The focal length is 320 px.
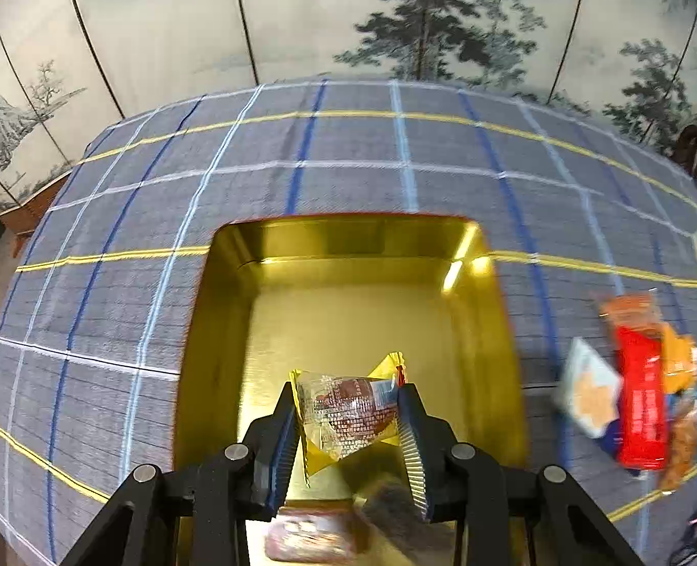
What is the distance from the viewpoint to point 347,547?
0.391 ft

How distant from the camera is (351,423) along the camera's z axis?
10.3 centimetres

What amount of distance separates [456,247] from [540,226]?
0.116 meters

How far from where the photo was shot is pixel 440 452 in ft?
0.244

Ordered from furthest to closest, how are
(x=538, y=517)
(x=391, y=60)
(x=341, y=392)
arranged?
(x=391, y=60), (x=341, y=392), (x=538, y=517)

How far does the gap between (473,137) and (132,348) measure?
41.5cm

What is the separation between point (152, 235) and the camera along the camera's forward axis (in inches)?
10.51

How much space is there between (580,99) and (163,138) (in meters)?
1.241

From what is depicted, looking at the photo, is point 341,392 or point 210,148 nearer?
point 341,392

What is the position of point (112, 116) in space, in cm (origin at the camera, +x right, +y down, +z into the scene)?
(-83.5, -62.4, 77.4)

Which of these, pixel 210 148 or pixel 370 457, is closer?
pixel 370 457

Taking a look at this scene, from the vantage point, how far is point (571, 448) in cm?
15.5

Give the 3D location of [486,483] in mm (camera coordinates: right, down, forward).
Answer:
(33, 47, 59)

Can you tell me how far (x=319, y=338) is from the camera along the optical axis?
0.207 metres

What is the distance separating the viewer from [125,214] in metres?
0.289

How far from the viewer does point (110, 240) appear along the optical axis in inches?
10.67

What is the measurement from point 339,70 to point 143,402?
0.955 meters
